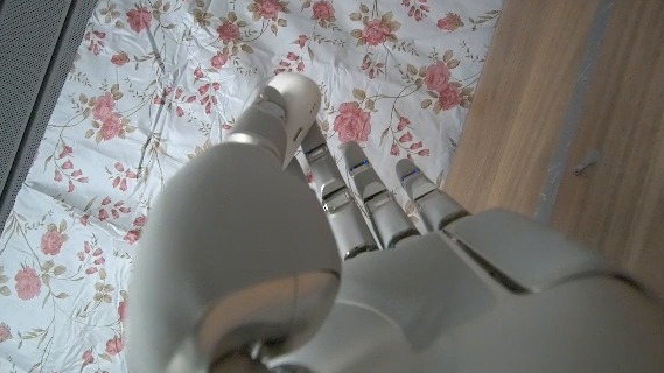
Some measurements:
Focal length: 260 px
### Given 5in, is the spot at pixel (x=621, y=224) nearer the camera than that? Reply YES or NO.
NO.

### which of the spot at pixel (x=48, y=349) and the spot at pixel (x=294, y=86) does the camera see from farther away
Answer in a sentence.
In terms of distance to the camera, between the spot at pixel (x=48, y=349) and the spot at pixel (x=294, y=86) the larger belongs to the spot at pixel (x=48, y=349).

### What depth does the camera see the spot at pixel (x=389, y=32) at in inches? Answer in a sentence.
The spot at pixel (x=389, y=32) lies at roughly 21.9in from the camera.

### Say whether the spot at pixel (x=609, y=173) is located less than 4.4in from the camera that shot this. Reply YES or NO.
NO.

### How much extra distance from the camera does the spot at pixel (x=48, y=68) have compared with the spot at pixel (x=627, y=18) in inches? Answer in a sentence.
From the viewpoint, the spot at pixel (x=48, y=68) is farther than the spot at pixel (x=627, y=18) by approximately 34.5in.

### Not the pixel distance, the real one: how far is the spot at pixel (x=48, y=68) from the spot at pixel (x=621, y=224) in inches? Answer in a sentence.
The distance from the spot at pixel (x=48, y=68) to the spot at pixel (x=621, y=224) is 68.3in.

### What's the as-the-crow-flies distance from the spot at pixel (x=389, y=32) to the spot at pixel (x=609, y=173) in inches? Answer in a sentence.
The segment joining the spot at pixel (x=389, y=32) and the spot at pixel (x=609, y=173) has a length of 18.8in.

